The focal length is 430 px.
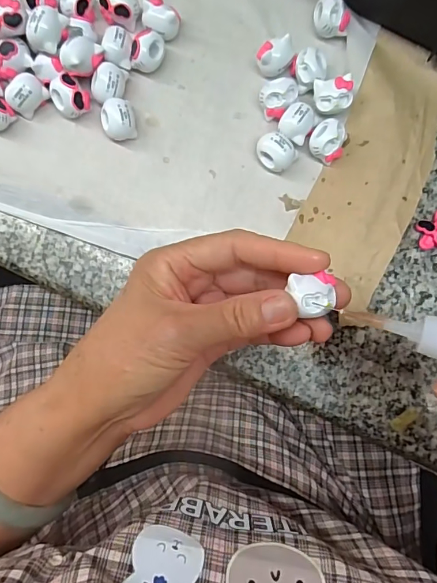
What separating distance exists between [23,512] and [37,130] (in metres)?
0.240

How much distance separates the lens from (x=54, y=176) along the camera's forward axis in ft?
0.953

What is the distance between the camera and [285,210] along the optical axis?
286mm

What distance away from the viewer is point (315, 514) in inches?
10.16

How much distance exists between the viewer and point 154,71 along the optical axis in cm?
29.7

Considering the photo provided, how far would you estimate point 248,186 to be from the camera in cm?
28.9

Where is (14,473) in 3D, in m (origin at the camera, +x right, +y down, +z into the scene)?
(-0.098, 0.087, 0.204)

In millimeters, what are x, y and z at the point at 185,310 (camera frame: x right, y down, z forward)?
(-15, 9, 191)

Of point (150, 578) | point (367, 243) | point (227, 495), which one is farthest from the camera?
point (367, 243)

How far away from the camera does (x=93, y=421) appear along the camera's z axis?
0.195 m

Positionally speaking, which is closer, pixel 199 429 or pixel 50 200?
pixel 50 200

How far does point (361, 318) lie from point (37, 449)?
0.527ft

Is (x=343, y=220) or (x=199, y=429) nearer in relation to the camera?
(x=343, y=220)

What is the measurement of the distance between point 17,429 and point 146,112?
216mm

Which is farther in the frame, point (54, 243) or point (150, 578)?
point (54, 243)

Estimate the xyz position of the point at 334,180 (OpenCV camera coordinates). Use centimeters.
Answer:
(7.8, -7.5, 28.6)

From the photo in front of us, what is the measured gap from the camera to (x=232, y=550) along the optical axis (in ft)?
0.648

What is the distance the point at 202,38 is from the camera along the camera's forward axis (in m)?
0.302

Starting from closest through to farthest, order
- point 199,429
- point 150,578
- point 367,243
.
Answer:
point 150,578 → point 367,243 → point 199,429

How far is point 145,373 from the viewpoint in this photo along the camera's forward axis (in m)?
0.185

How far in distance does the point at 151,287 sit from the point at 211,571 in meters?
0.129

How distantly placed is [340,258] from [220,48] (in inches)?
6.71

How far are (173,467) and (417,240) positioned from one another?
25.0 cm
